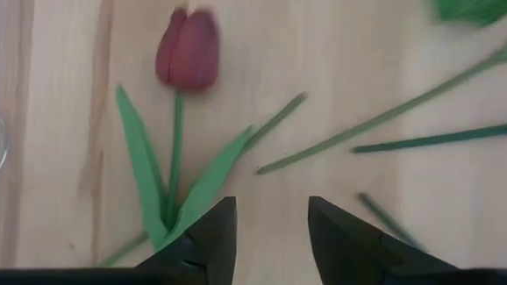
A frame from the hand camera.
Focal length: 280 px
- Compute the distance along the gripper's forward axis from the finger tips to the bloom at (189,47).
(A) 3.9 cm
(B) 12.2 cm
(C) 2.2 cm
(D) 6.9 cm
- (D) 6.9 cm
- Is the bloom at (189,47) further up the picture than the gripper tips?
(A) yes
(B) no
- (A) yes
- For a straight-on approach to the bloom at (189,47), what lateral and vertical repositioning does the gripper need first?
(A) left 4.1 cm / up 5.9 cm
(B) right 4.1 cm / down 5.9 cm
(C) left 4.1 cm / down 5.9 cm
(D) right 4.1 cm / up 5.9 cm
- (A) left 4.1 cm / up 5.9 cm
